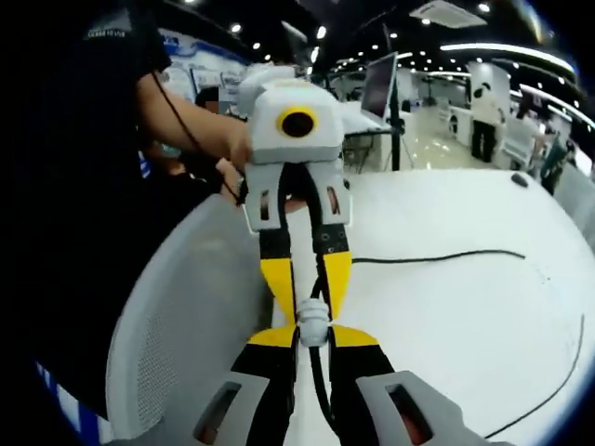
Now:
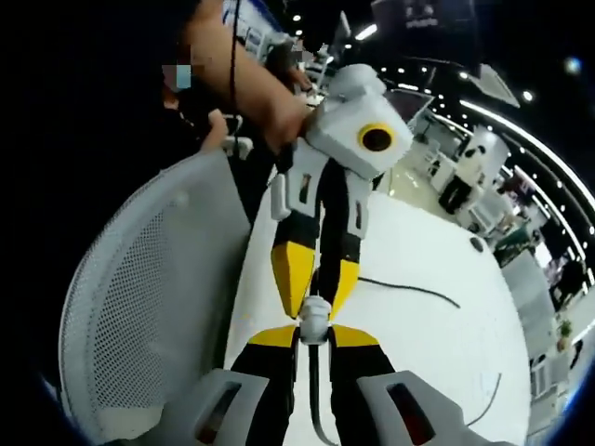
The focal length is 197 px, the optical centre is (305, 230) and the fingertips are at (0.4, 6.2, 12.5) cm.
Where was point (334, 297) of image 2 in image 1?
[329, 296]
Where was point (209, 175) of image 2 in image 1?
[215, 219]
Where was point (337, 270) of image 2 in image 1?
[324, 268]
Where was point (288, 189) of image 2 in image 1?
[249, 213]
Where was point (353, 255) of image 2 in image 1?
[337, 245]
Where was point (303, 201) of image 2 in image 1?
[265, 217]
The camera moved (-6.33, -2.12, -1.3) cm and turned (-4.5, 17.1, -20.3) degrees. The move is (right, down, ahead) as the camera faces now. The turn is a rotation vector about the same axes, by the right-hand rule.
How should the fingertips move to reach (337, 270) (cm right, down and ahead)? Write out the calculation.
Same point in image 1: (324, 268)
Lens distortion: small
With the camera's turn undone = (324, 268) rotated by (4.5, -17.1, 20.3) degrees = (254, 247)
Shift in x = 254 - 337 = -83 px
Pixels from centre = 254 - 305 = -51 px
Depth = (focal length × move right - pixels from centre × move ahead) / shift = (197 × (-6.33) - (-51) × (-1.3)) / (-83) = (-1247.01 - 66.3) / (-83) = -1313.31 / (-83) = 15.8 cm
Right of the camera ≈ 2.6 cm
Down from the camera ≈ 3.4 cm
From the fingertips = (right, down, depth) - fingertips = (2.6, 3.4, 15.8) - (0.4, 6.2, 12.5) = (2.2, -2.8, 3.3) cm
Would the fingertips close on that exact spot? no
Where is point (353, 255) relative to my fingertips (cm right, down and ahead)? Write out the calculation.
Same point in image 1: (337, 245)
Lens distortion: small
With the camera's turn undone = (337, 245) rotated by (4.5, -17.1, 20.3) degrees = (274, 229)
Shift in x = 274 - 353 = -79 px
Pixels from centre = 274 - 305 = -31 px
Depth = (focal length × move right - pixels from centre × move ahead) / shift = (197 × (-6.33) - (-31) × (-1.3)) / (-79) = (-1247.01 - 40.3) / (-79) = -1287.31 / (-79) = 16.3 cm
Right of the camera = (x - centre x) × depth / focal length = (353 - 305) × 16.3 / 197 = 4.0 cm
Down from the camera = (y - centre y) × depth / focal length = (255 - 230) × 16.3 / 197 = 2.1 cm
From the fingertips = (right, down, depth) - fingertips = (4.0, 2.1, 16.3) - (0.4, 6.2, 12.5) = (3.6, -4.1, 3.8) cm
Would the fingertips close on that exact spot? no
